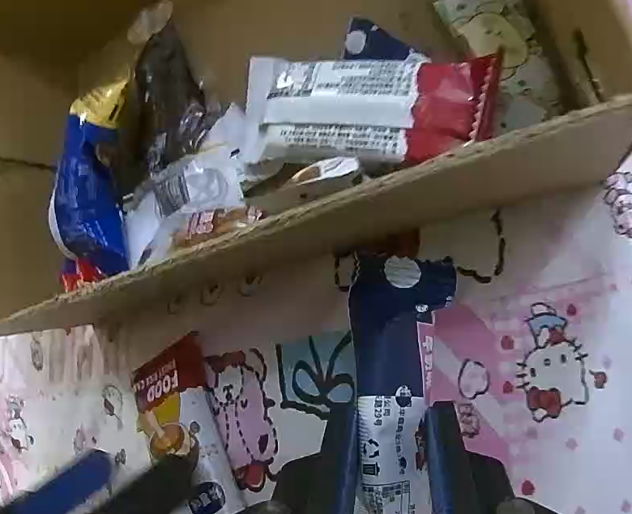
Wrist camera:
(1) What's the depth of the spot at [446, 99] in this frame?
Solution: Depth: 14 centimeters.
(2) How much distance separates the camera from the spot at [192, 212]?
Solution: Roughly 22 centimeters.
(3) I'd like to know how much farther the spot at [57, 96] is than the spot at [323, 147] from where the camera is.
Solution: It's 11 centimeters farther away.
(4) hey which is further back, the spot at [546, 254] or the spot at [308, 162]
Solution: I'd go with the spot at [308, 162].
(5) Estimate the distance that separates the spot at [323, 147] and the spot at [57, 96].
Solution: About 22 centimeters.
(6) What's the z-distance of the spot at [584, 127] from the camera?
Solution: The camera is 8 centimeters from the spot at [584, 127].
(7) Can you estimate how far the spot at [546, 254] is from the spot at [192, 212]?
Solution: It's about 15 centimeters.
